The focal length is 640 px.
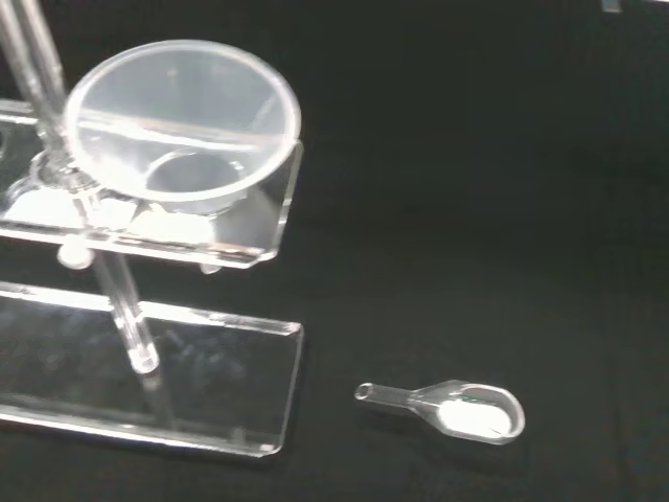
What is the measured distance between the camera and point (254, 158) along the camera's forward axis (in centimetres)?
26.7

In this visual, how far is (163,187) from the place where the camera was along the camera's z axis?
277mm

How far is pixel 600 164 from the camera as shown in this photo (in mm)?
587

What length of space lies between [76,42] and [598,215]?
534 millimetres

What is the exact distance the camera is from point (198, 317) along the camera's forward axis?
454 millimetres

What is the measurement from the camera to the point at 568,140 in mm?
606

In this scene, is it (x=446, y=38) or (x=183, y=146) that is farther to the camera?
(x=446, y=38)

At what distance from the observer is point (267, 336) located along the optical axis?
448 millimetres

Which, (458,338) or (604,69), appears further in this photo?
(604,69)

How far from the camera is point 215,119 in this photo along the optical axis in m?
0.288

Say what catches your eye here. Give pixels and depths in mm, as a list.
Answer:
- scoop (460, 410): 414 mm
- rod (42, 73): 252 mm
- funnel (183, 126): 290 mm

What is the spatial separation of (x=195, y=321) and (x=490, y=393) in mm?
207

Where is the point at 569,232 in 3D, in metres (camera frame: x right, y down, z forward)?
(0.191, -0.016, 0.531)

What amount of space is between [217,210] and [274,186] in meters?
0.029

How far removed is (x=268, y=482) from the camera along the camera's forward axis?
38.5cm

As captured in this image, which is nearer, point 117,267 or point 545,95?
point 117,267

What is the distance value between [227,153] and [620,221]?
0.387m

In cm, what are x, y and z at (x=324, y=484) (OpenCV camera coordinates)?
(-0.8, 14.0, 38.6)
